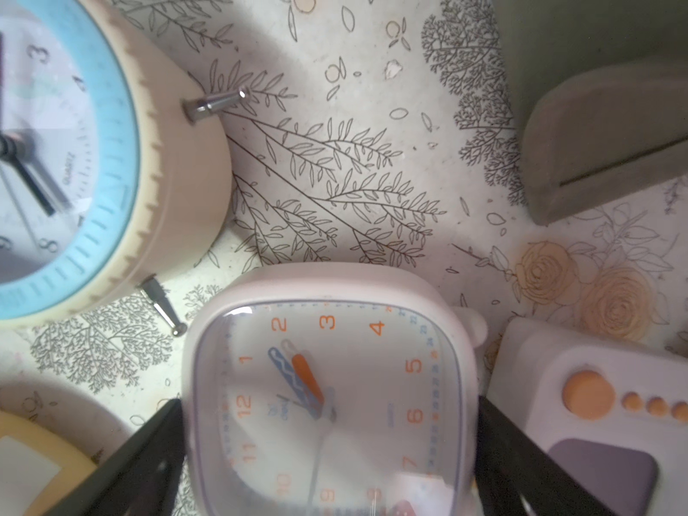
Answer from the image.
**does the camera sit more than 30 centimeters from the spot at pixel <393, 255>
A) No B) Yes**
A)

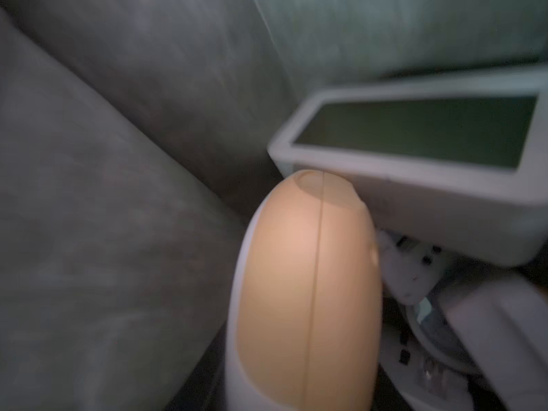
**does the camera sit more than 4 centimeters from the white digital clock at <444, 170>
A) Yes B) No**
A)

